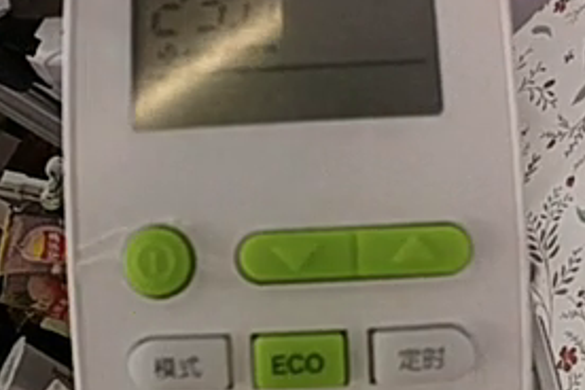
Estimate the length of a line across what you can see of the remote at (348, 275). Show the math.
Real span ≈ 5.3 cm
Endpoints: (73, 289), (526, 266)
Span in the image = √((526 - 73)² + (289 - 266)²) = 454 px
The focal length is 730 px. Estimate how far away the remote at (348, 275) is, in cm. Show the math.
Depth = focal length × real span / span in the image = 730 × 5.3 / 454 = 8.5 cm
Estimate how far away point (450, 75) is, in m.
0.082
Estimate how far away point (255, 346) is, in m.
0.081
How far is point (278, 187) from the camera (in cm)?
8.2
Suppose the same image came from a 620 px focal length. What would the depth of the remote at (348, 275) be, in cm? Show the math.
Depth = focal length × real span / span in the image = 620 × 5.3 / 454 = 7.2 cm
